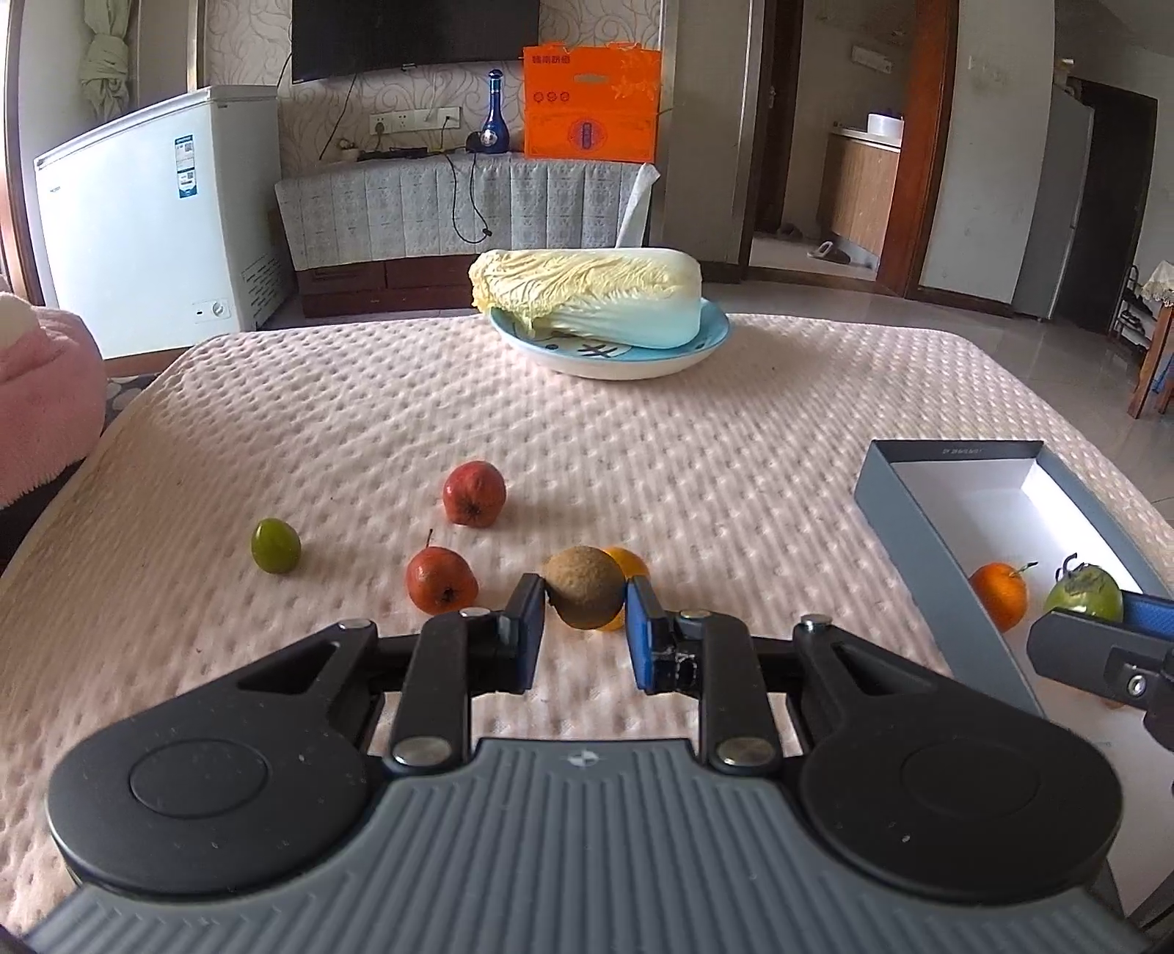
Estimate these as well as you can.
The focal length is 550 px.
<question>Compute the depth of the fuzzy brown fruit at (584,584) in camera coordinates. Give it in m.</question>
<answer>Somewhere near 0.142 meters.</answer>
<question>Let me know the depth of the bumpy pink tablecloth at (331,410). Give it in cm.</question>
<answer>Depth: 37.1 centimeters.</answer>
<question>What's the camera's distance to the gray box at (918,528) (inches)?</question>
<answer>9.5 inches.</answer>
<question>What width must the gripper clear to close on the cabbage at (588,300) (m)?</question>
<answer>Around 0.075 meters, I'd say.</answer>
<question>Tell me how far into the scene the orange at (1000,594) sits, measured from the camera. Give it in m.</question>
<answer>Depth: 0.205 meters.</answer>
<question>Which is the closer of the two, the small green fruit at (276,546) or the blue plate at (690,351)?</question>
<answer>The small green fruit is nearer.</answer>
